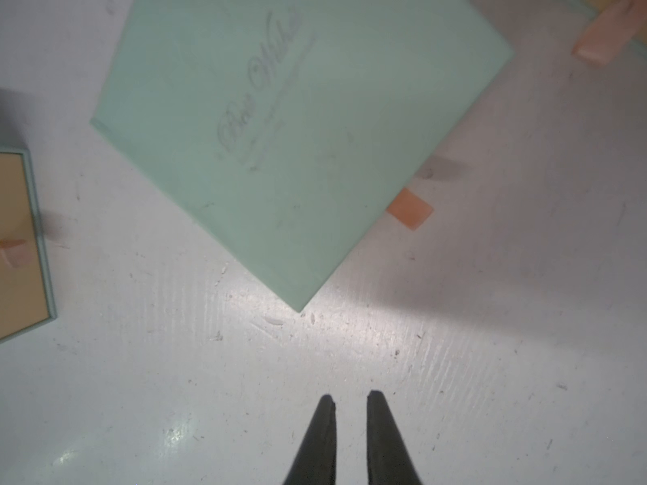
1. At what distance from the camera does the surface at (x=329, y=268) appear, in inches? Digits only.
3.6
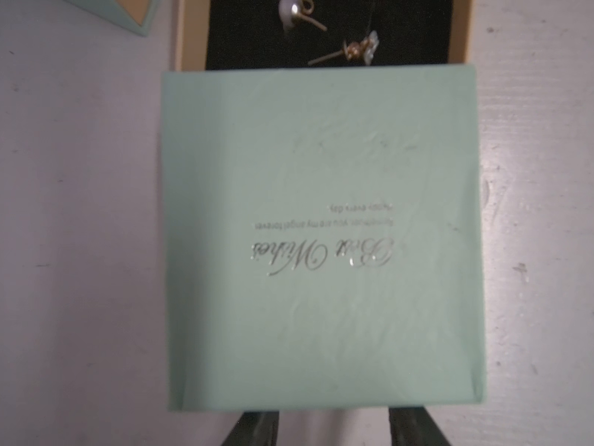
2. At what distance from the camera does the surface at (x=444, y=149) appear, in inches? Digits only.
2.9
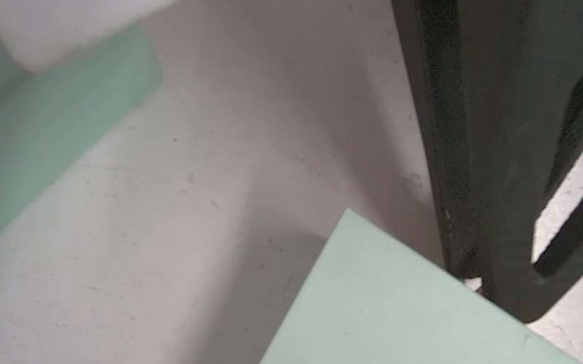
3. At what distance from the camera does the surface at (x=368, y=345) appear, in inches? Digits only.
3.8
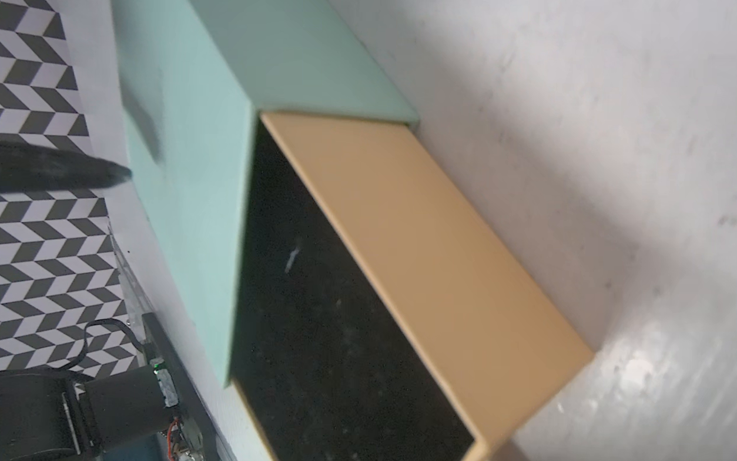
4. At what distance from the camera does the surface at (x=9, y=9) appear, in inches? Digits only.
20.8
